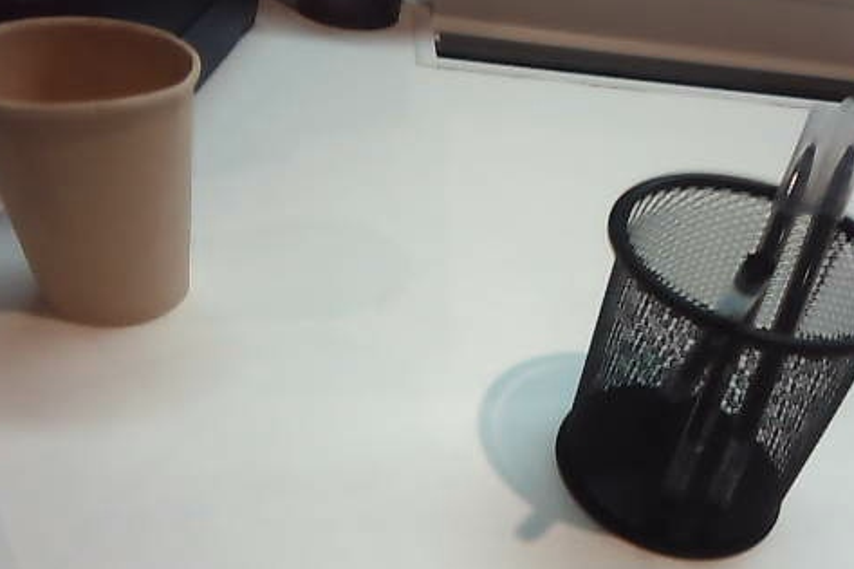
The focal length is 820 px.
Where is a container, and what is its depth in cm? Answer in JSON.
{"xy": [737, 369], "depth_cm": 22.0}
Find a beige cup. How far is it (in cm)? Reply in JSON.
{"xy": [78, 163], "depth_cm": 26.1}
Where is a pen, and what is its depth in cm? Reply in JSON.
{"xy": [818, 237], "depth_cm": 25.8}
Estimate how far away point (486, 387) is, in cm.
32.0
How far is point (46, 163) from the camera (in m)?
0.259
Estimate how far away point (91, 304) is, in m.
0.303
